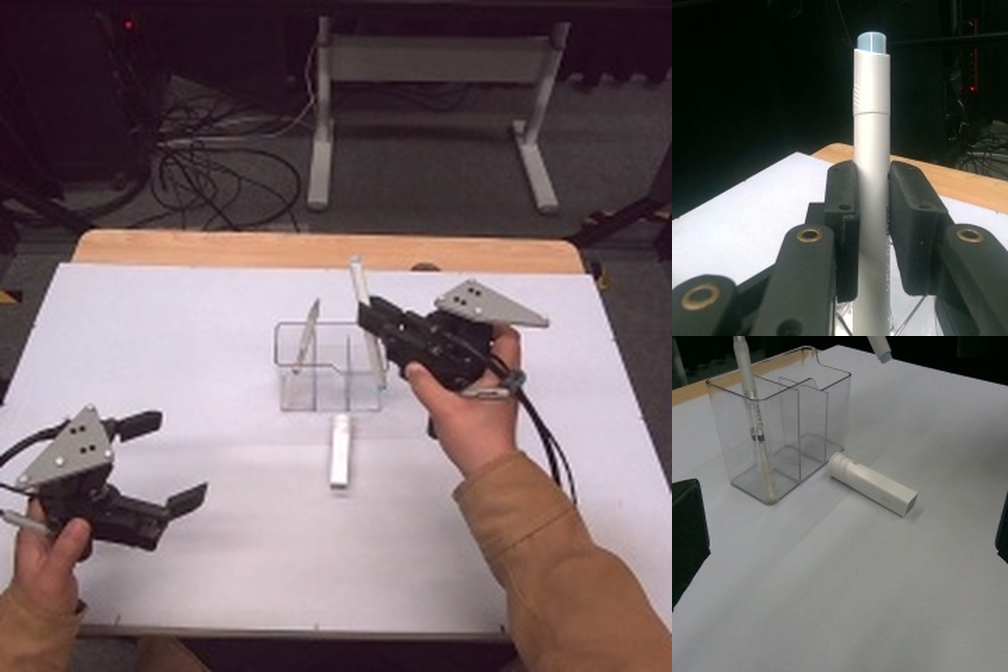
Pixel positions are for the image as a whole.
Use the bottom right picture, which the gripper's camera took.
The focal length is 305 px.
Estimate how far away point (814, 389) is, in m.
0.256
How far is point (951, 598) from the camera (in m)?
0.216
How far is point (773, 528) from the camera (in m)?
0.261
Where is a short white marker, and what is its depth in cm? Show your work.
Pixel: (873, 483)
Edge pixels: (865, 494), (877, 472)
Span in pixels = √((877 − 865)² + (494 − 472)²) = 25 px
Physical span ≈ 2.3 cm
Depth = focal length × physical span ÷ span in pixels = 305 × 2.3 ÷ 25 = 28.1 cm
